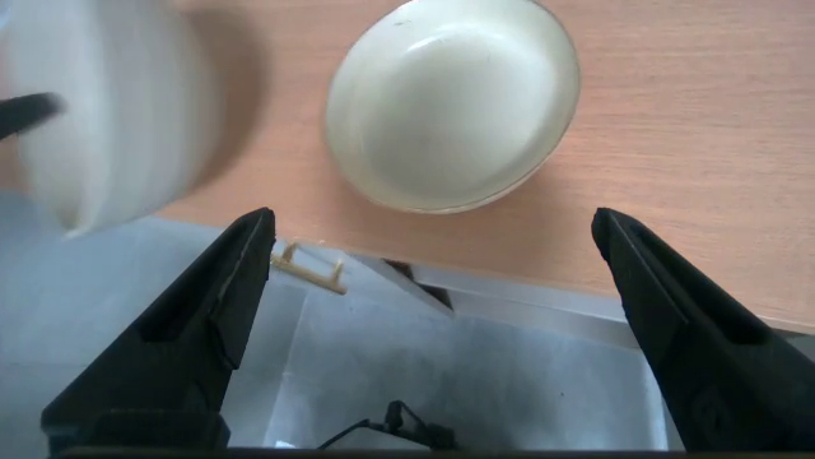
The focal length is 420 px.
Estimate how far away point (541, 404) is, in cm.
84.8
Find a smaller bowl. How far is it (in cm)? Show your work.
Pixel: (453, 103)
Endpoints: (326, 107), (576, 107)
Apparent size = 576 - 326 = 250 px
True size ≈ 15.5 cm
Depth = focal length * true size / apparent size = 420 * 15.5 / 250 = 26.0 cm
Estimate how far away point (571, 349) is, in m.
0.862
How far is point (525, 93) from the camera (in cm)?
25.0
